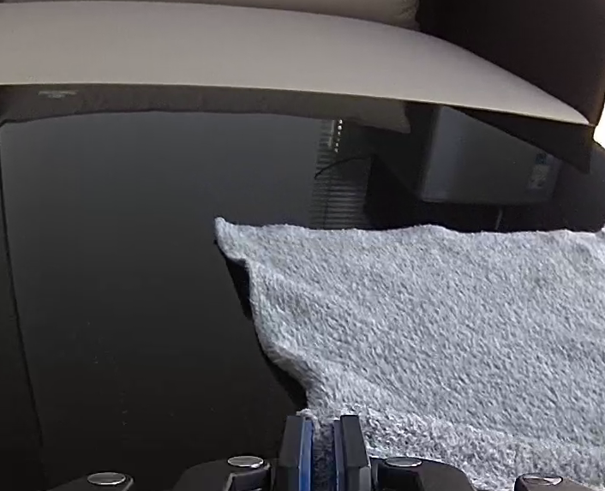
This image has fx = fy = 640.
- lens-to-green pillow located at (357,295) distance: no green pillow in view
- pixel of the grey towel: (465,332)
